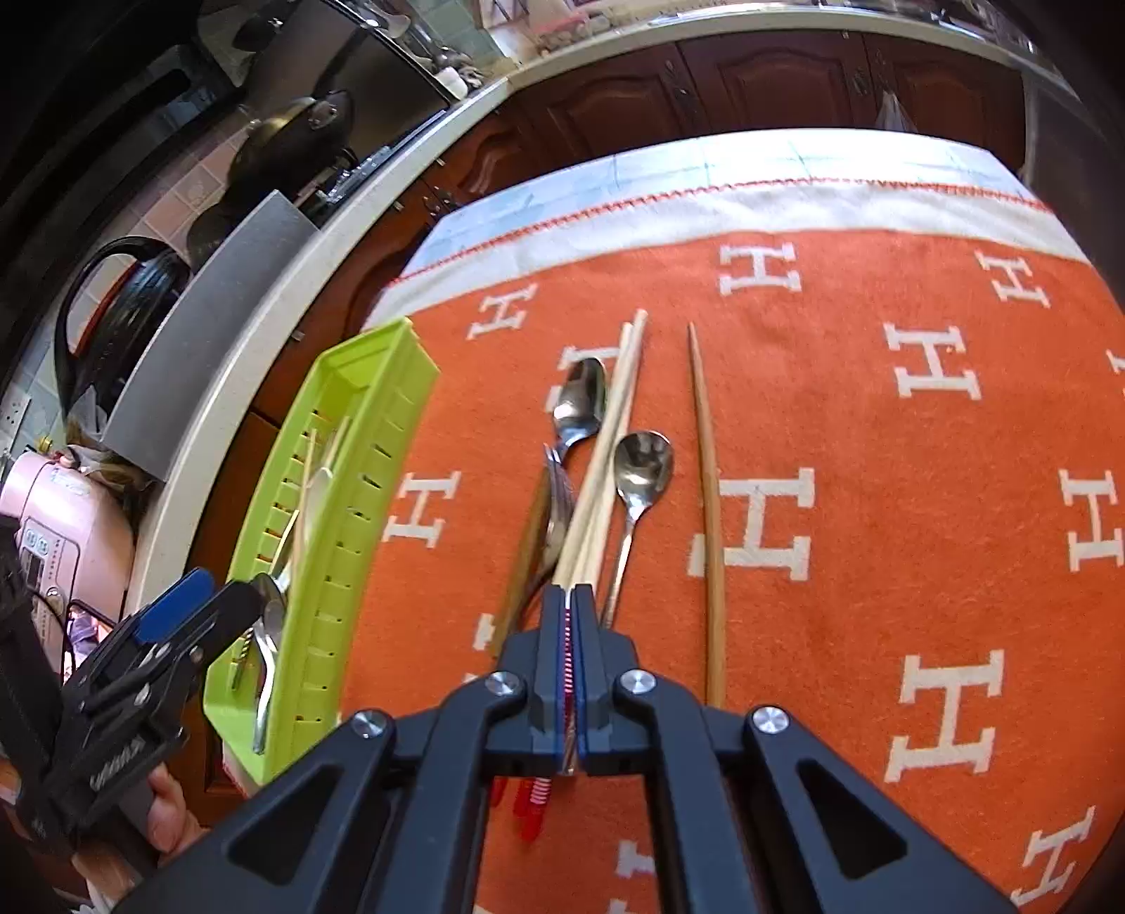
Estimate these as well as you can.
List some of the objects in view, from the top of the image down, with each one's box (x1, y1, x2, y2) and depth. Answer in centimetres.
- green plastic basket: [203, 318, 438, 785]; 23.7 cm
- metal spoon: [553, 357, 606, 463]; 20.4 cm
- metal spoon: [601, 431, 674, 628]; 17.7 cm
- metal fork: [518, 445, 575, 624]; 18.3 cm
- wooden chopstick: [489, 468, 550, 659]; 18.0 cm
- metal fork: [252, 618, 277, 754]; 22.8 cm

